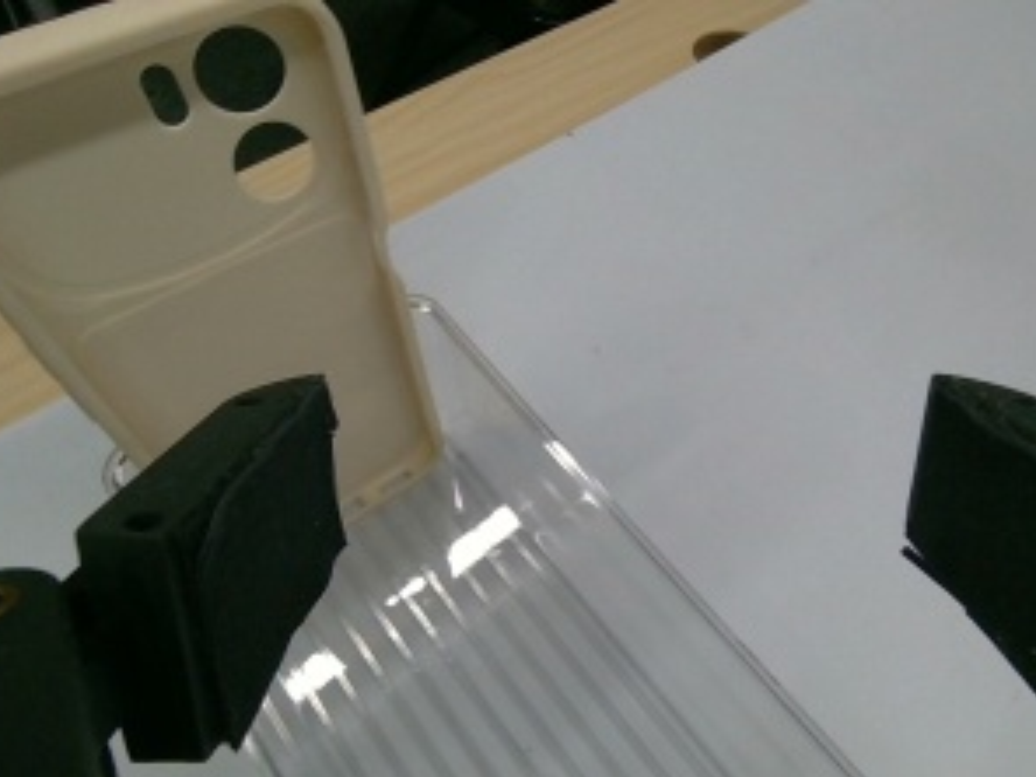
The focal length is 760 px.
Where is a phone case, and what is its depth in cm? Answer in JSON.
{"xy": [176, 264], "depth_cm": 16.8}
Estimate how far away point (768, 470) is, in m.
0.28
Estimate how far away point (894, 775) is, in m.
0.23
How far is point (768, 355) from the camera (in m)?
0.31
